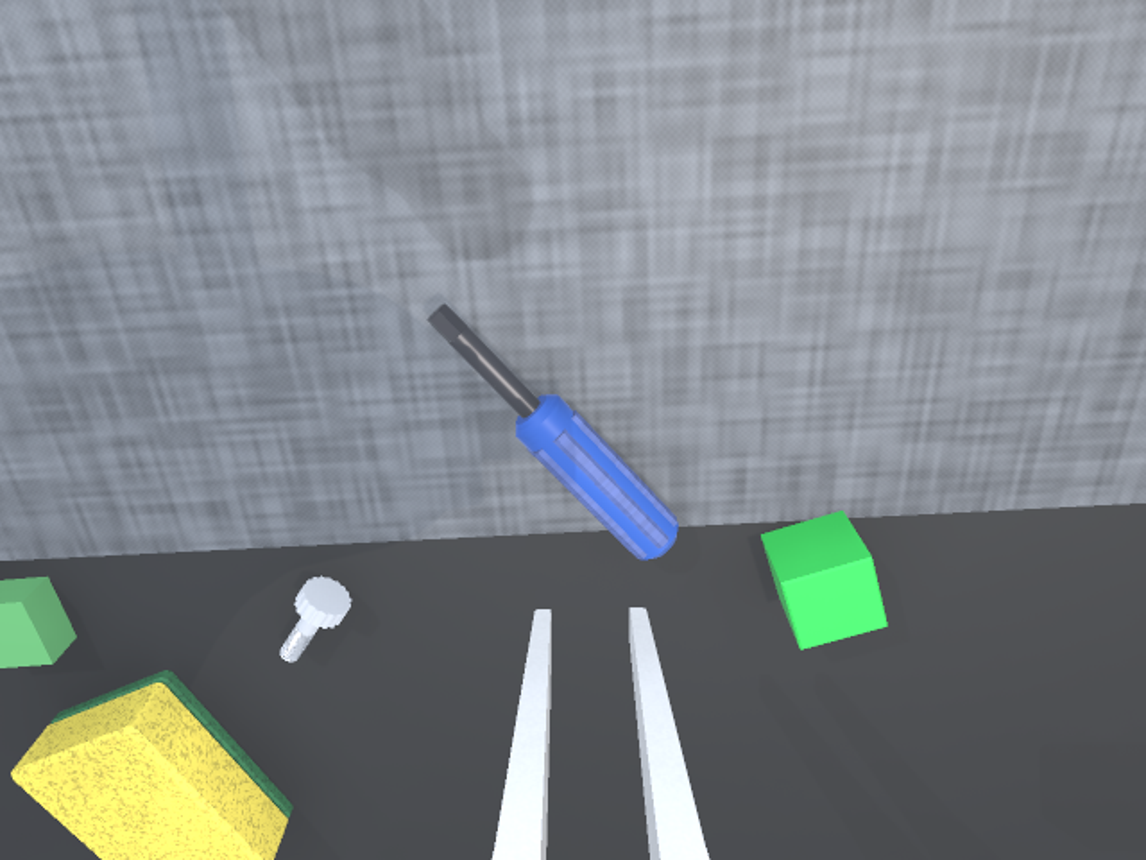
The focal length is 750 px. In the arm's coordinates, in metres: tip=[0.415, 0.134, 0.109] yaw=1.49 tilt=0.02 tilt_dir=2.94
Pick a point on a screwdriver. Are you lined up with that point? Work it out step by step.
Screwdriver: at (570, 450)
Going straight down, the gripper lands at: (583, 438)
Offset right in the image ≈ -0.005 m
Offset up in the image ≈ -0.002 m
Image right, in the arm's axes = (cos(yaw), sin(yaw)) = (cos(1.49), sin(1.49)) = (0.081, 0.997)
Image up, in the arm's axes = (-sin(yaw), cos(yaw)) = (-0.997, 0.081)
Move = offset right * image right + offset up * image up = -0.005 * (0.081, 0.997) + (-0.002) * (-0.997, 0.081) = (0.002, -0.005) m
Target = tip + move = (0.415, 0.134) + (0.002, -0.005) = (0.417, 0.129) m
Distance to move = sqrt(0.002^2 + (-0.005)^2) = 0.005 m
Lined up (within 0.02 m)? 0.005 < 0.02, so yes
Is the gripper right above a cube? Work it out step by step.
Cube: at (824, 579)
Going straight down, the gripper lands at: (583, 438)
Offset right in the image ≈ 0.081 m
Offset up in the image ≈ -0.048 m
Image right, in the arm's axes = (cos(yaw), sin(yaw)) = (cos(1.49), sin(1.49)) = (0.081, 0.997)
Image up, in the arm's axes = (-sin(yaw), cos(yaw)) = (-0.997, 0.081)
Move = offset right * image right + offset up * image up = 0.081 * (0.081, 0.997) + (-0.048) * (-0.997, 0.081) = (0.054, 0.077) m
Target = tip + move = (0.415, 0.134) + (0.054, 0.077) = (0.469, 0.211) m
Distance to move = sqrt(0.054^2 + 0.077^2) = 0.094 m
Lined up (within 0.02 m)? 0.094 >= 0.02, so no
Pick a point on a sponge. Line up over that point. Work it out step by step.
Sponge: at (153, 778)
Going straight down, the gripper lands at: (583, 438)
Offset right in the image ≈ -0.169 m
Offset up in the image ≈ -0.137 m
Image right, in the arm's axes = (cos(yaw), sin(yaw)) = (cos(1.49), sin(1.49)) = (0.081, 0.997)
Image up, in the arm's axes = (-sin(yaw), cos(yaw)) = (-0.997, 0.081)
Move = offset right * image right + offset up * image up = -0.169 * (0.081, 0.997) + (-0.137) * (-0.997, 0.081) = (0.123, -0.180) m
Target = tip + move = (0.415, 0.134) + (0.123, -0.180) = (0.538, -0.046) m
Distance to move = sqrt(0.123^2 + (-0.180)^2) = 0.218 m
Lined up before the move (within 0.02 m)? 0.218 >= 0.02, so no
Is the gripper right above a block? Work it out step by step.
Block: at (31, 624)
Going straight down, the gripper lands at: (583, 438)
Offset right in the image ≈ -0.208 m
Offset up in the image ≈ -0.075 m
Image right, in the arm's axes = (cos(yaw), sin(yaw)) = (cos(1.49), sin(1.49)) = (0.081, 0.997)
Image up, in the arm's axes = (-sin(yaw), cos(yaw)) = (-0.997, 0.081)
Move = offset right * image right + offset up * image up = -0.208 * (0.081, 0.997) + (-0.075) * (-0.997, 0.081) = (0.058, -0.213) m
Target = tip + move = (0.415, 0.134) + (0.058, -0.213) = (0.473, -0.079) m
Distance to move = sqrt(0.058^2 + (-0.213)^2) = 0.221 m
Lined up (within 0.02 m)? 0.221 >= 0.02, so no
